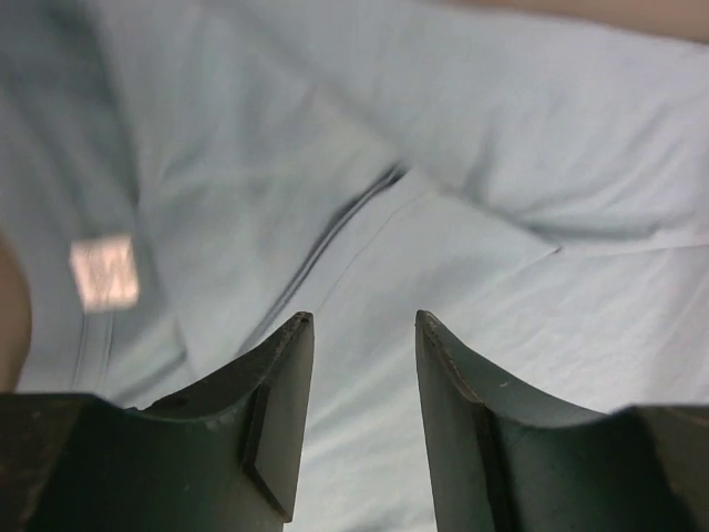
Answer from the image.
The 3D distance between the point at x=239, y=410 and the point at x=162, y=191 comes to thirteen centimetres.
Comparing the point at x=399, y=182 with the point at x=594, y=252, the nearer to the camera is the point at x=399, y=182.
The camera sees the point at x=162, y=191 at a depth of seventeen centimetres.
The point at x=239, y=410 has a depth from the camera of seven centimetres.
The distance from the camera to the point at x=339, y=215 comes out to twenty-one centimetres.
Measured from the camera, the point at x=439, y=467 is ten centimetres away.
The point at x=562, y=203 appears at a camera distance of twenty-seven centimetres.
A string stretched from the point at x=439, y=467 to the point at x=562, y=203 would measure twenty-two centimetres.
